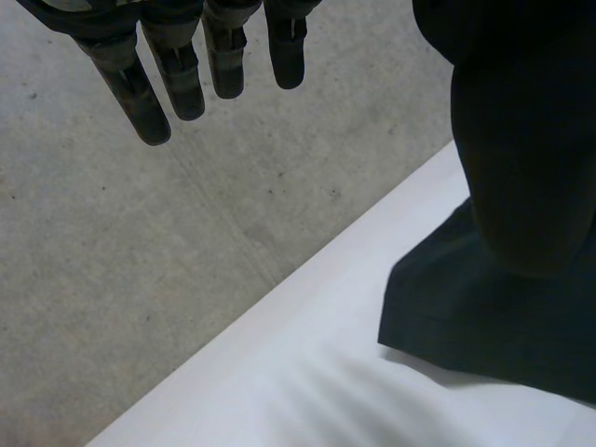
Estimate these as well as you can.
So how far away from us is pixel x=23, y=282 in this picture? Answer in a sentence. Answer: It's roughly 55.3 centimetres from the lens.
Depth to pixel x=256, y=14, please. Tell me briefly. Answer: 70.4 centimetres.
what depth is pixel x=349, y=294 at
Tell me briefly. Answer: Roughly 47.0 centimetres.
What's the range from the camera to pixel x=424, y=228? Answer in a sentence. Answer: Pixel x=424, y=228 sits about 51.1 centimetres away.
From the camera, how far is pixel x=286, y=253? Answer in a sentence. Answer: It's about 71.4 centimetres away.
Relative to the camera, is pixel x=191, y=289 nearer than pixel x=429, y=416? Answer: No
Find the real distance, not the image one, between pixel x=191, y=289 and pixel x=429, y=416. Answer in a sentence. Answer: They're about 48.8 centimetres apart.
